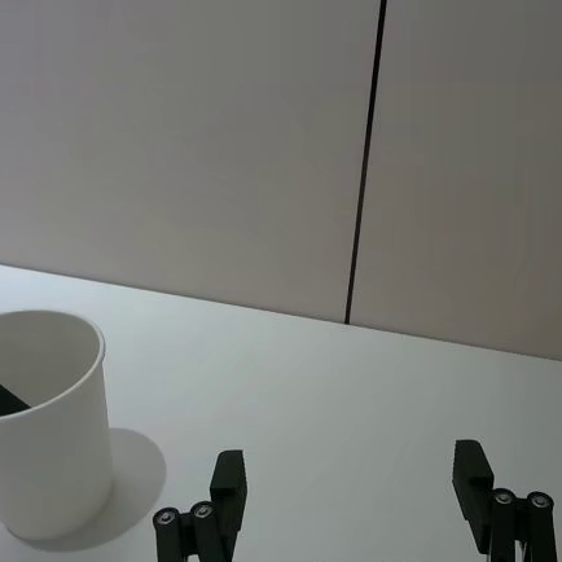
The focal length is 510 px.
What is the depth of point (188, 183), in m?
0.443
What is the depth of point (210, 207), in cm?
45.2
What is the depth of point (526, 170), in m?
0.382
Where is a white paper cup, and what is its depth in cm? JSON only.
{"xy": [36, 462], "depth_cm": 25.1}
